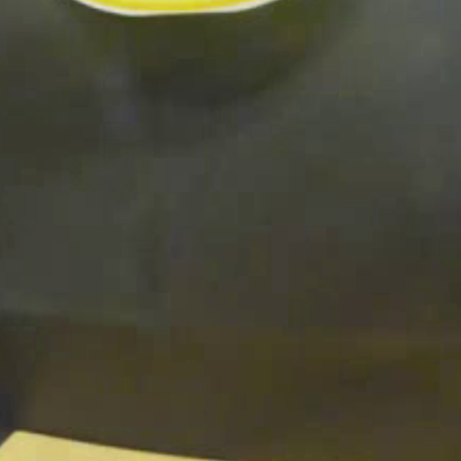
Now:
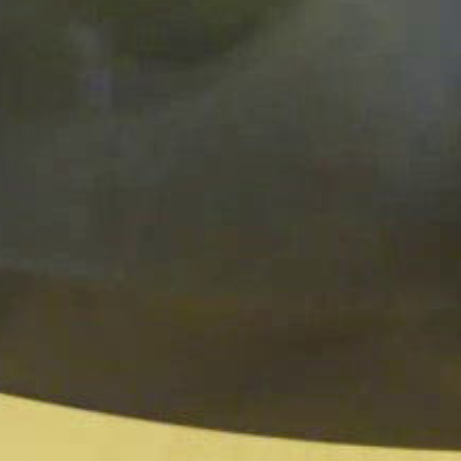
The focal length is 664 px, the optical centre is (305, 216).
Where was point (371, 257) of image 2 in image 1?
[418, 290]
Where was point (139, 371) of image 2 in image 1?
[188, 410]
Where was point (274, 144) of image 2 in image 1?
[317, 181]
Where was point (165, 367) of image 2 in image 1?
[214, 405]
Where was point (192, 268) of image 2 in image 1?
[239, 307]
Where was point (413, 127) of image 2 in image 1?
[455, 159]
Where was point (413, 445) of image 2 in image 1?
out of view
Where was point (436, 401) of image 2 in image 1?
out of view
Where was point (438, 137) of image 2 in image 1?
out of view
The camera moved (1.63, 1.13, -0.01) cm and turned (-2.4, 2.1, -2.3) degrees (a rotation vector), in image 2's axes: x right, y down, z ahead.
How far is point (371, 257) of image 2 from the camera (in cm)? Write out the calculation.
Match in image 1: (418, 290)
Lens distortion: too large to triangulate
Depth by eye ≈ 52.0 cm
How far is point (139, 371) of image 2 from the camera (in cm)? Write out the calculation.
Match in image 1: (188, 410)
Lens distortion: too large to triangulate
Depth by eye ≈ 56.7 cm
